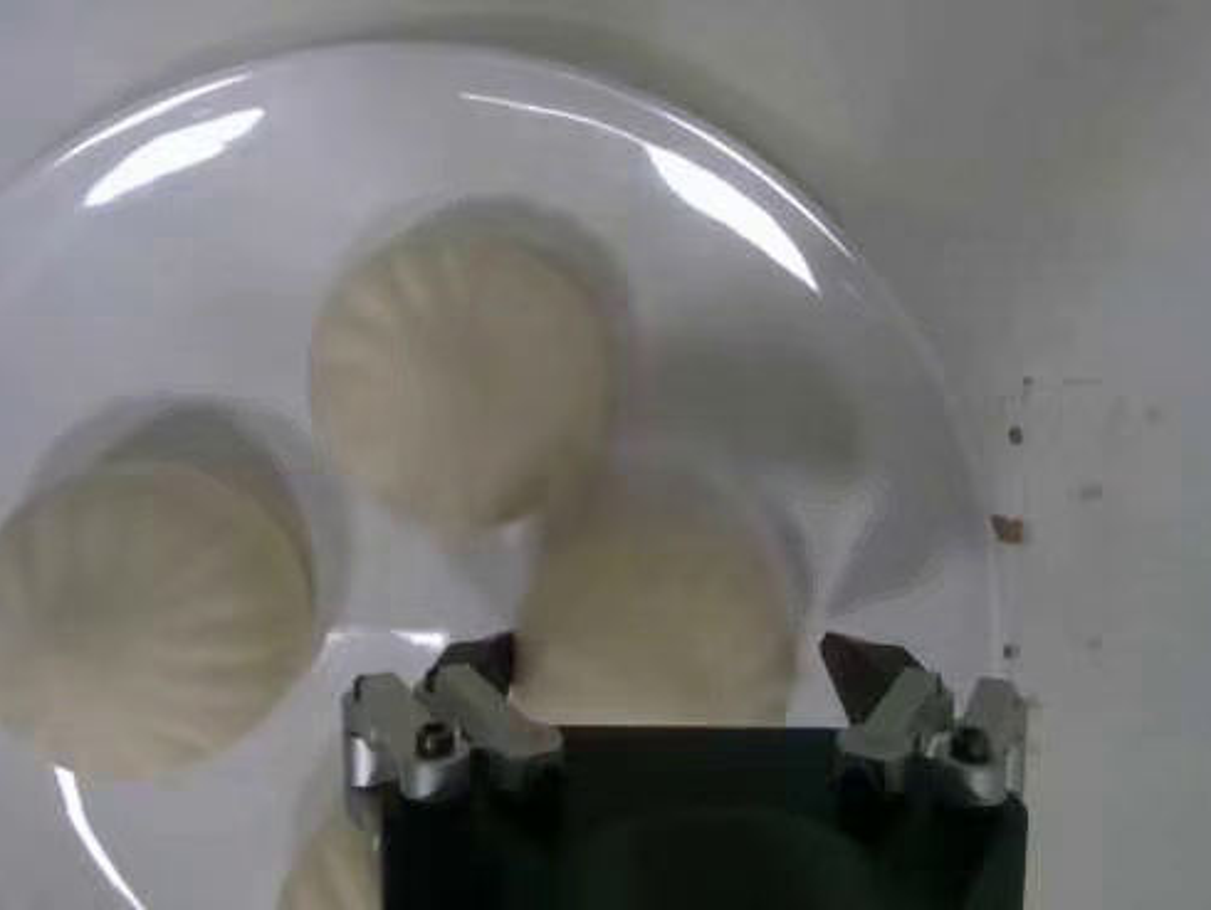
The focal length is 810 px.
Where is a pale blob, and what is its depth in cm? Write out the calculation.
Pixel: (137, 614)
Edges: (125, 471), (152, 772)
Apparent size = √((152 - 125)² + (772 - 471)²) = 302 px
Actual size ≈ 7.9 cm
Depth = focal length × actual size / apparent size = 810 × 7.9 / 302 = 21.2 cm
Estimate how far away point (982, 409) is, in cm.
24.9
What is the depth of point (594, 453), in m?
0.229
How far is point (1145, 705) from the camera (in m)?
0.252
